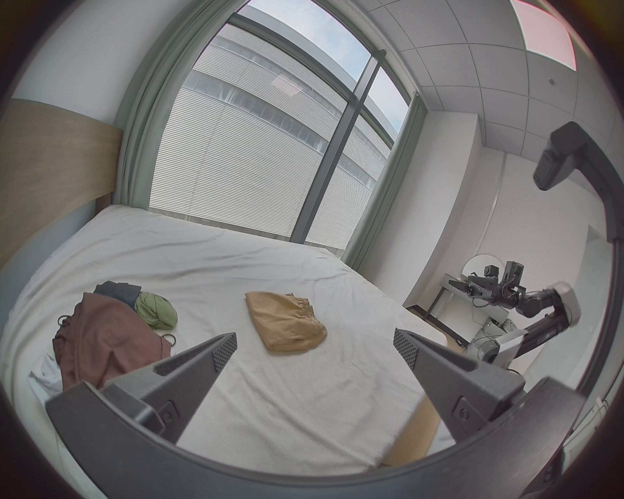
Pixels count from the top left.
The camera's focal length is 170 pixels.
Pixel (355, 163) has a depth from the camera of 1.73 meters.
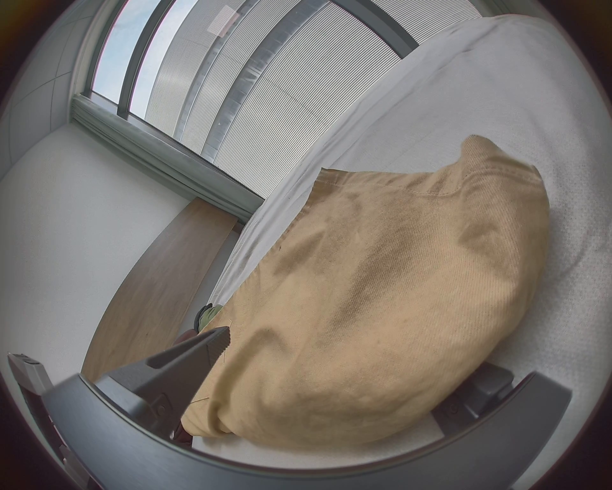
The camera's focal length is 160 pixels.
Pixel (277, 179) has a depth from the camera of 1.11 meters.
